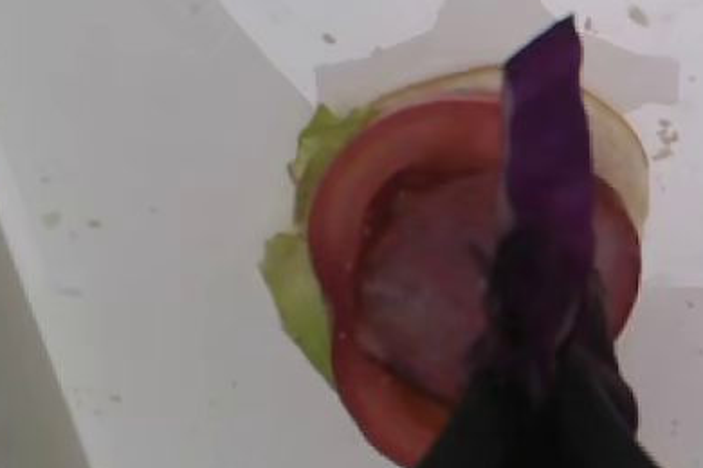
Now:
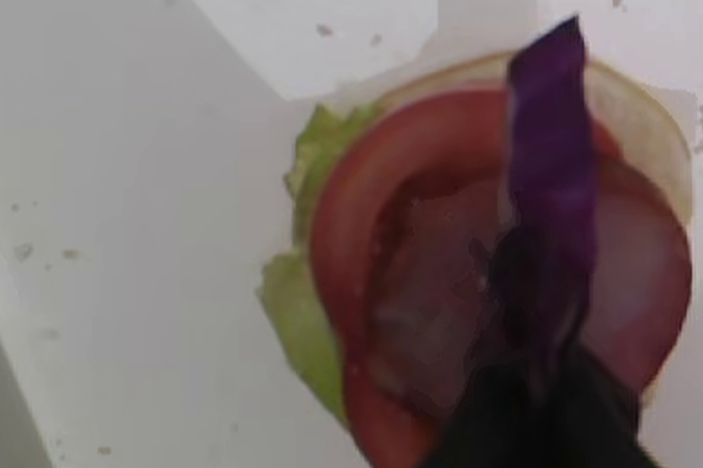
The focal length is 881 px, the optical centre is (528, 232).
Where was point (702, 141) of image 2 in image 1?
[659, 150]
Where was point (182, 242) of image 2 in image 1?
[194, 216]
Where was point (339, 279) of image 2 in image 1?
[333, 257]
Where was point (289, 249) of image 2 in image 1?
[289, 228]
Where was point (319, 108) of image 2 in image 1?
[322, 108]
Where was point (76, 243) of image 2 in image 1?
[99, 213]
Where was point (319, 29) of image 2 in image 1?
[325, 37]
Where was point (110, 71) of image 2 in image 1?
[138, 62]
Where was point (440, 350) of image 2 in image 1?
[418, 323]
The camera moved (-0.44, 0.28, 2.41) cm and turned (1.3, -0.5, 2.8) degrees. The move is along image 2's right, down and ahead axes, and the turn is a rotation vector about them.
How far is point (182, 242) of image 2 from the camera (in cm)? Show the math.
In image 1: (194, 216)
Lens distortion: small
With the camera's turn undone = (194, 216) rotated by (-1.3, 0.5, -2.8) degrees = (203, 252)
Disparity in x = 203 − 182 = 21 px
Pixels from centre = 203 − 528 = -325 px
Depth = (focal length × move right − pixels from centre × move ahead) / disparity = (881 × (-0.44) − (-325) × 2.41) / 21 = (-387.64 − (-783.25)) / 21 = 395.61 / 21 = 18.8 cm
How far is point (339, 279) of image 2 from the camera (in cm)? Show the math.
In image 1: (333, 257)
Lens distortion: small
With the camera's turn undone = (333, 257) rotated by (-1.3, 0.5, -2.8) degrees = (343, 286)
Disparity in y = 286 − 279 = 7 px, too small to triangulate
Depth by eye ≈ 16.8 cm
